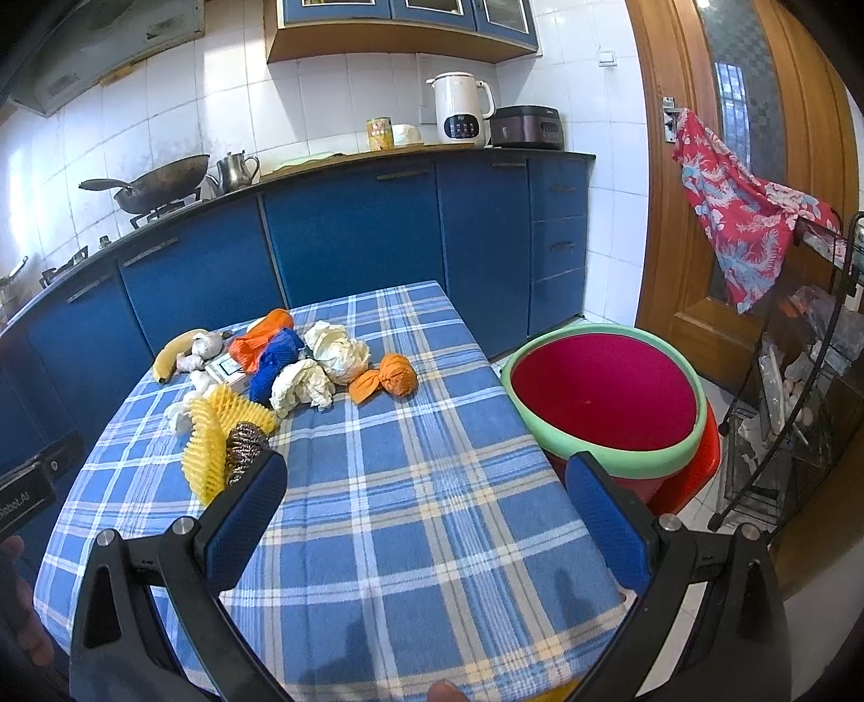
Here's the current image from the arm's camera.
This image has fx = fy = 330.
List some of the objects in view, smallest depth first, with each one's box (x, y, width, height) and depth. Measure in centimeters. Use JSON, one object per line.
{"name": "yellow foam net", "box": [181, 384, 97, 122], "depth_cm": 20.3}
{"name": "white crumpled plastic bag", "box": [164, 383, 54, 53], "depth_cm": 26.6}
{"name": "white crumpled plastic bag", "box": [271, 359, 64, 59], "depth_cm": 30.3}
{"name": "white crumpled plastic bag", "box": [190, 370, 28, 23], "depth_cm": 30.7}
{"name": "orange cloth bundle", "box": [349, 353, 68, 51], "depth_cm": 31.0}
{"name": "white crumpled plastic bag", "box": [304, 321, 66, 64], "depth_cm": 31.4}
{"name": "orange cloth bundle", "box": [228, 308, 66, 66], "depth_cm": 33.9}
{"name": "white small box", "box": [205, 352, 44, 43], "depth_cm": 37.0}
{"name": "yellow banana", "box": [152, 329, 55, 54], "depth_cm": 39.7}
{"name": "green-rimmed red bucket", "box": [501, 324, 206, 179], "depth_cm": 41.9}

